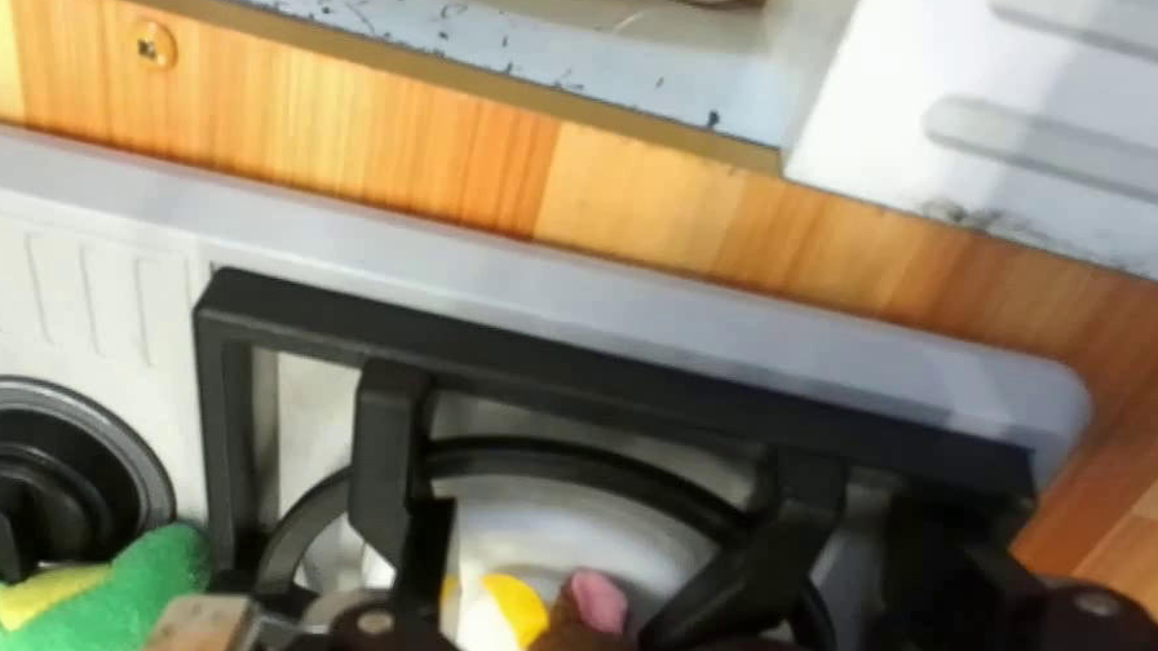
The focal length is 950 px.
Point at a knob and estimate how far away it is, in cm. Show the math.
Location: (53, 466)
Endpoints: (29, 409), (66, 561)
Size in the image = √((66 - 29)² + (561 - 409)²) = 156 px
Real size ≈ 3.2 cm
Depth = focal length × real size / size in the image = 950 × 3.2 / 156 = 19.5 cm
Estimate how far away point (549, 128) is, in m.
0.150
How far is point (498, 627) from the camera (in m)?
0.178
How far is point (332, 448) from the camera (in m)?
0.181
